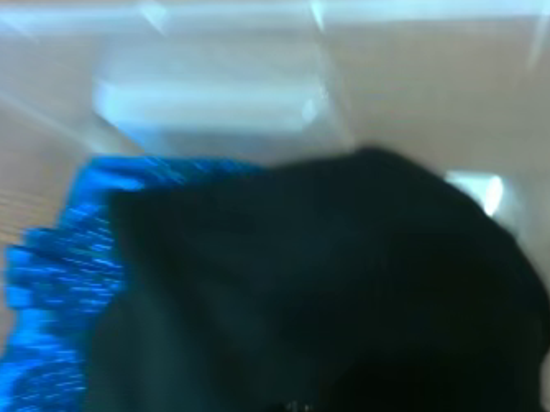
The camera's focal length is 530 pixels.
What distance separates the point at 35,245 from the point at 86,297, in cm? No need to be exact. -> Approximately 4 centimeters.
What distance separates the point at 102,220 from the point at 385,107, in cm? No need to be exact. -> Approximately 15 centimeters.
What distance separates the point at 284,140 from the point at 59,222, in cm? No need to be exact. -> Approximately 13 centimeters.
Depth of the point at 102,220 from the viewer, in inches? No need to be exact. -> Approximately 9 inches.
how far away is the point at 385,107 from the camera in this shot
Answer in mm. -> Approximately 272 millimeters.
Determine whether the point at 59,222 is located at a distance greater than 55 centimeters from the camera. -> No.
